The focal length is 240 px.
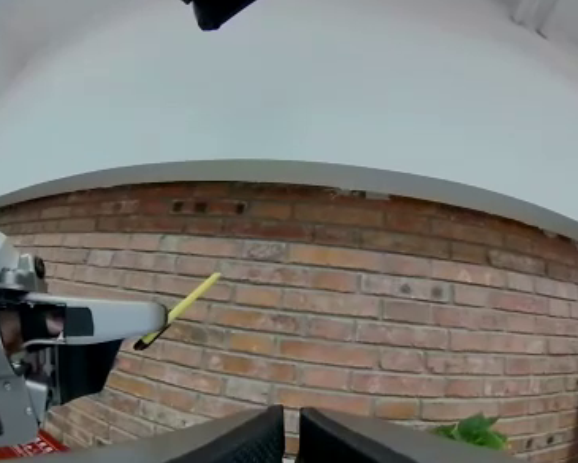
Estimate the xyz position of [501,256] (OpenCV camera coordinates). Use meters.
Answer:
(0.612, 0.040, 0.560)

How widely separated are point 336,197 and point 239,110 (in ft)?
1.128

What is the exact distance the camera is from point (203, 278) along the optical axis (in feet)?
2.008

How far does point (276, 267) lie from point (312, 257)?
0.096 m

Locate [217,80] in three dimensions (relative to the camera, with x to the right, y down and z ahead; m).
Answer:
(-0.204, -0.451, 0.664)

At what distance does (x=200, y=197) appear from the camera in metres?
0.712

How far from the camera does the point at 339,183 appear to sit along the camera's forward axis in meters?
0.604

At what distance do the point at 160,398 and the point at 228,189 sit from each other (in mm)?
626

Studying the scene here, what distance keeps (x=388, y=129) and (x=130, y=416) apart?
1.039 m

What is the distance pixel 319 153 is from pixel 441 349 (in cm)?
55.7

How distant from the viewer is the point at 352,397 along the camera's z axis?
1.510 ft

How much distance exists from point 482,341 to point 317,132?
0.673 meters

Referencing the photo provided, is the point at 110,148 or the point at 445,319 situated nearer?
the point at 445,319

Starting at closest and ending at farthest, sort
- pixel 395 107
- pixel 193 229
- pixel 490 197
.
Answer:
pixel 490 197 → pixel 395 107 → pixel 193 229

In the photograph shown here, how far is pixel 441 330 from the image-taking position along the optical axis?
501 millimetres

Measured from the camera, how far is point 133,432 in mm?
458

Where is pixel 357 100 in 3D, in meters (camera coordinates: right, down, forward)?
(0.173, -0.345, 0.600)

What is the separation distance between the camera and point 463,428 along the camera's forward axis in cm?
28.5

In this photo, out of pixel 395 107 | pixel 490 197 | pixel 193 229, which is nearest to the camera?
pixel 490 197

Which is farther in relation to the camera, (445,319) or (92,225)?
(92,225)

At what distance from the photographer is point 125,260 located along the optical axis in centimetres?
66.4

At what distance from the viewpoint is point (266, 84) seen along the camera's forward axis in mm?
642

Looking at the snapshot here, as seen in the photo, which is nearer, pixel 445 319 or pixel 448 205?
pixel 445 319
